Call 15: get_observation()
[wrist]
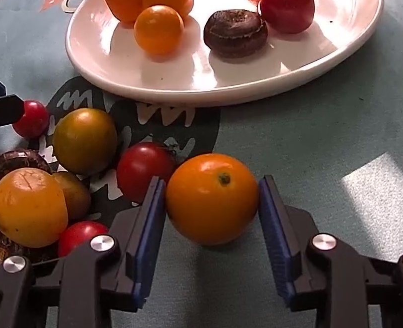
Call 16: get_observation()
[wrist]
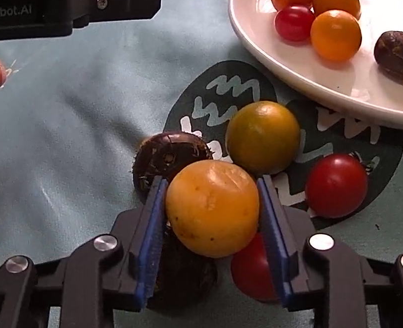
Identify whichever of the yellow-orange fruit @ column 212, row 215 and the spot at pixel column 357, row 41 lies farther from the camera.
I'd go with the spot at pixel column 357, row 41.
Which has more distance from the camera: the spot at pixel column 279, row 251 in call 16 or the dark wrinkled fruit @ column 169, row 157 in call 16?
That would be the dark wrinkled fruit @ column 169, row 157 in call 16.
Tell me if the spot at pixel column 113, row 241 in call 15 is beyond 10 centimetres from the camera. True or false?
false
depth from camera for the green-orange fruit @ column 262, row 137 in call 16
Around 14.2 centimetres.
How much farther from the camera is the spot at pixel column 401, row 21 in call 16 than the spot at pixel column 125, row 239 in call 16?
Approximately 11.3 centimetres.
